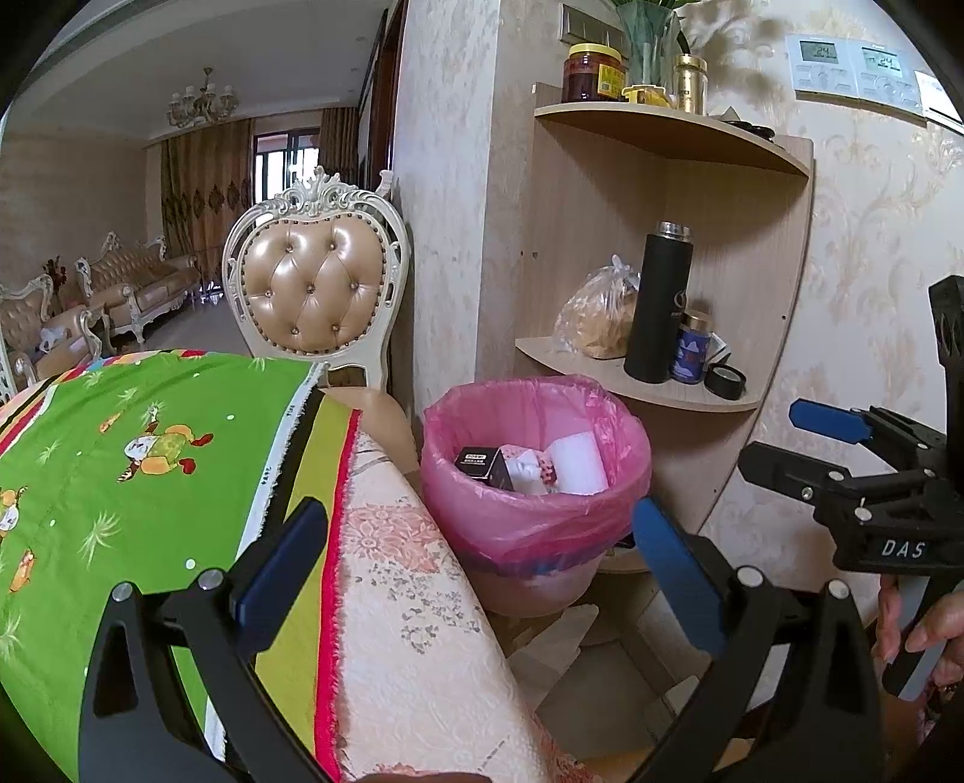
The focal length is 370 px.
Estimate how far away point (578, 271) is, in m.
0.548
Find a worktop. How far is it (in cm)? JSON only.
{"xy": [410, 609], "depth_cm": 20.9}
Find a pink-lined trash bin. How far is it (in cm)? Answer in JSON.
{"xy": [537, 518], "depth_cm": 27.9}
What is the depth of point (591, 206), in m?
0.501
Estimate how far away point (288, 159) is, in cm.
376.6
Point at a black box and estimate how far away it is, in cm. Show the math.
Pixel: (482, 464)
Endpoints: (456, 467), (507, 469)
Apparent size = √((507 − 456)² + (469 − 467)²) = 51 px
True size ≈ 4.8 cm
Distance = focal length × true size / apparent size = 370 × 4.8 / 51 = 34.8 cm
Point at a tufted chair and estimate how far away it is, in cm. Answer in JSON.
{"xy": [317, 290], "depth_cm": 89.3}
